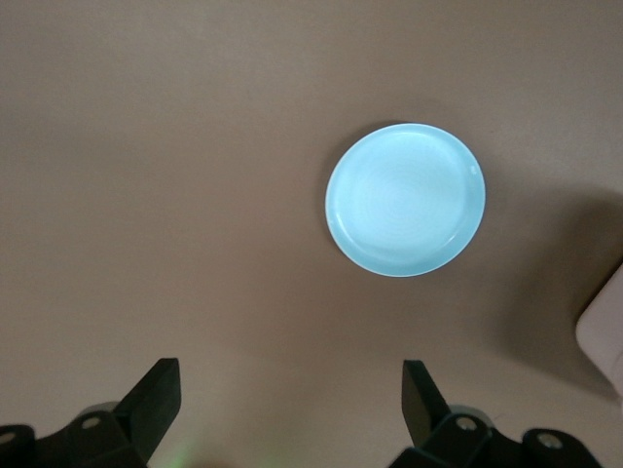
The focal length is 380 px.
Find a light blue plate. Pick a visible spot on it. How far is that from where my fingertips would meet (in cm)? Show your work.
Where the fingertips would meet: pixel (290, 381), depth ≈ 16.4 cm
Light blue plate: pixel (405, 205), depth ≈ 45.9 cm
Ahead = object depth − fingertip depth = 45.9 − 16.4 = 29.5 cm
Right of the fingertips ≈ 12.1 cm
Down from the fingertips ≈ -10.2 cm
Straight-line distance = √(ahead² + right² + down²) = √(29.5² + 12.1² + (-10.2)²) = 33.5 cm
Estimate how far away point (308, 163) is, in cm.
45.4
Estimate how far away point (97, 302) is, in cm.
53.3
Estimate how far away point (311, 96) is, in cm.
42.8
